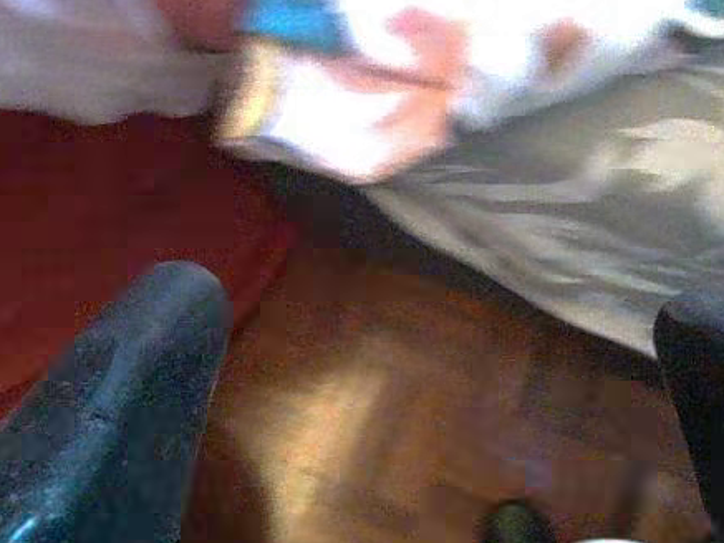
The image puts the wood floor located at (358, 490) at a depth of 26.2 inches.
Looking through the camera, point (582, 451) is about 25.3 inches away.
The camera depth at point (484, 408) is 26.1 inches.
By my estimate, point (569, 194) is 13.0 inches from the camera.
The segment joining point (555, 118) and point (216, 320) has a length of 9.5 inches.
